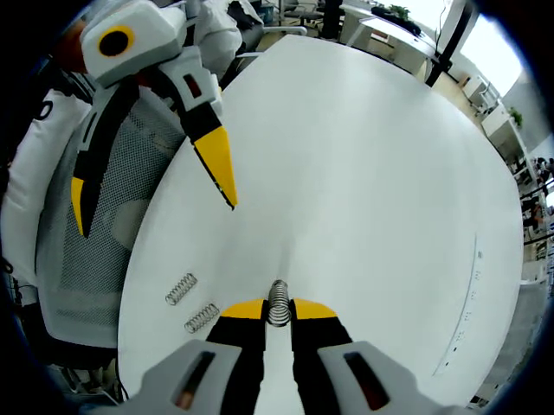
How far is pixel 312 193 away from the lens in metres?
0.223

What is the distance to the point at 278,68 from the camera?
29.3cm

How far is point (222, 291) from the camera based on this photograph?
19.4 centimetres

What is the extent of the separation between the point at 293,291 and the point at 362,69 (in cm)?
48.9

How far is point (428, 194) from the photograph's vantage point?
0.729 feet

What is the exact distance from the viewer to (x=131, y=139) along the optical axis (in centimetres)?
18.6

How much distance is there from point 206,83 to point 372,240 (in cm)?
23.7

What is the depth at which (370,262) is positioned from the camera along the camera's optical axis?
0.200 m

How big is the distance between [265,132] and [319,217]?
0.472 ft

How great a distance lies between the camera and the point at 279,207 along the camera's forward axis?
0.218m

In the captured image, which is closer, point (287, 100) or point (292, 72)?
point (287, 100)

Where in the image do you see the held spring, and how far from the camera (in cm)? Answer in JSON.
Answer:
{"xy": [277, 303], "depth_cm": 10.9}

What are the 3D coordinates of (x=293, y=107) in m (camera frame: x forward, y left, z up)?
(0.259, -0.021, 0.174)

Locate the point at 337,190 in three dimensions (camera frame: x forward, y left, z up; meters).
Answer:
(0.223, -0.073, 0.031)

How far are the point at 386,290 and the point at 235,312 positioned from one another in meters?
0.198

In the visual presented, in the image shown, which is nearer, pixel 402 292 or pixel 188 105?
pixel 188 105

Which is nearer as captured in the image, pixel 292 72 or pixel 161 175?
pixel 161 175

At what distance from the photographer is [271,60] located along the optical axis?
0.304 meters
